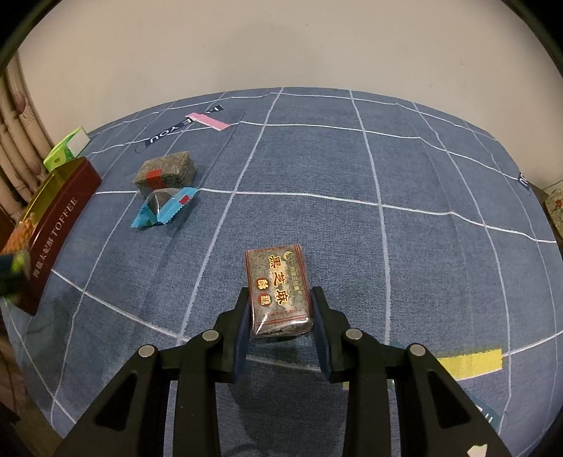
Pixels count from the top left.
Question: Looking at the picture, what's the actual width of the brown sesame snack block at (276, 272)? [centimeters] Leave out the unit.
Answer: 3.1

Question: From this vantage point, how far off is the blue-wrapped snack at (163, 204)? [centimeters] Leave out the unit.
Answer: 15.4

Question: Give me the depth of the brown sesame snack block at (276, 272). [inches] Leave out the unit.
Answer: 4.5

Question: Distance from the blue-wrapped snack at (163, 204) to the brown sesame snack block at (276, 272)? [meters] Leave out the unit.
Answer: 0.110

